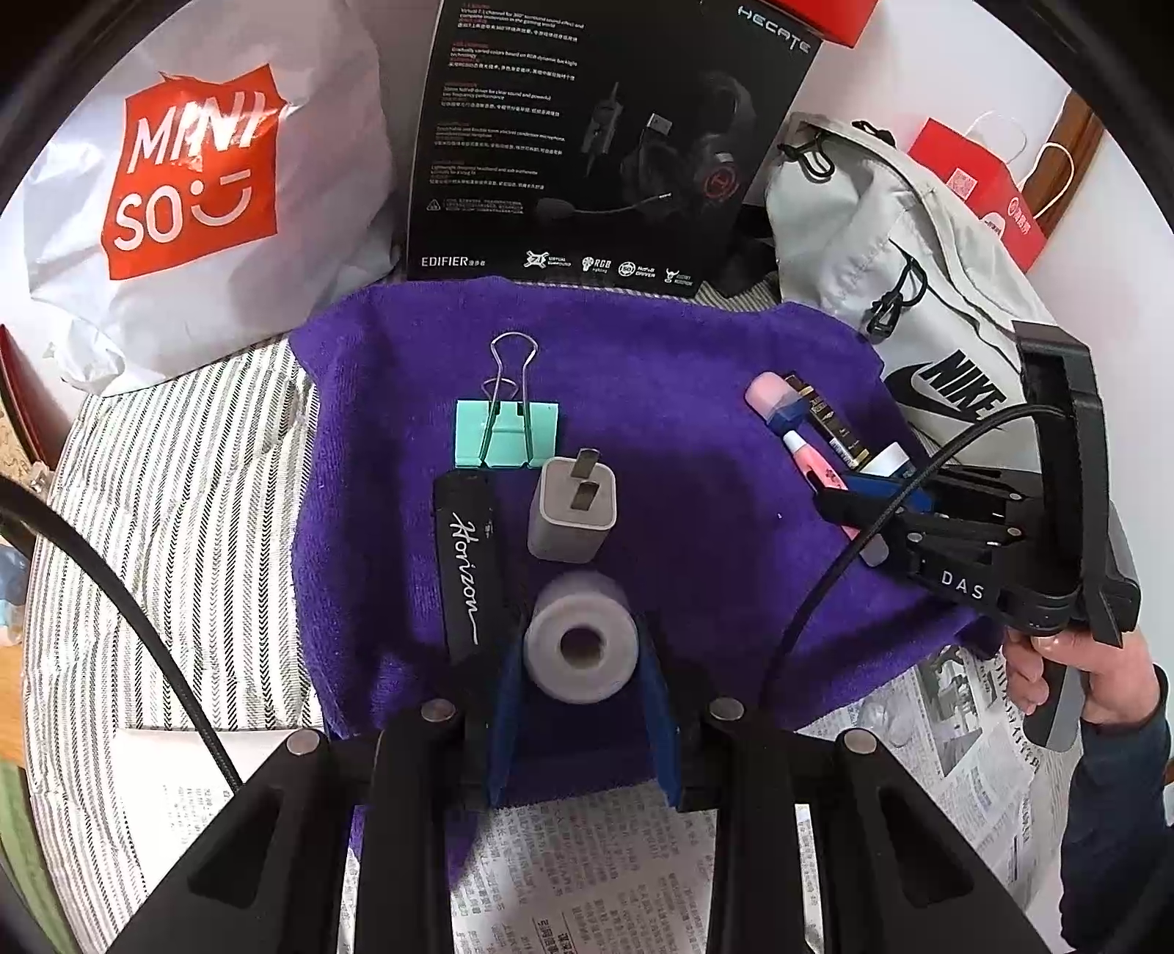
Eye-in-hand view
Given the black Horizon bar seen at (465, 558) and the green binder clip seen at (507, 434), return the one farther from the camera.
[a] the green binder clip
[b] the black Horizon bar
a
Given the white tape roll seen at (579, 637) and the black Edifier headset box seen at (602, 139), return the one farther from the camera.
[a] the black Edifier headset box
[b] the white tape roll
a
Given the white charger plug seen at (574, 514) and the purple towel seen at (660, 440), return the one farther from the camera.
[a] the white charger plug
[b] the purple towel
b
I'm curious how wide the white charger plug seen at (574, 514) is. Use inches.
1.1 inches
